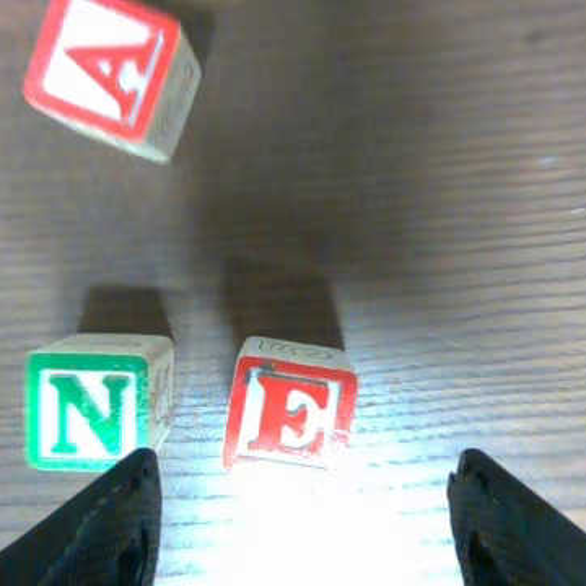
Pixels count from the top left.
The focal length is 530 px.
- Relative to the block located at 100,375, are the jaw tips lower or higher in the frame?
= lower
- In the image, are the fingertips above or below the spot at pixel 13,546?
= above
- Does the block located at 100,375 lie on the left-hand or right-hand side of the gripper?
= left
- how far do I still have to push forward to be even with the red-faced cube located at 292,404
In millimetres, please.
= 33
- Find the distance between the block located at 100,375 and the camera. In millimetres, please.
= 127
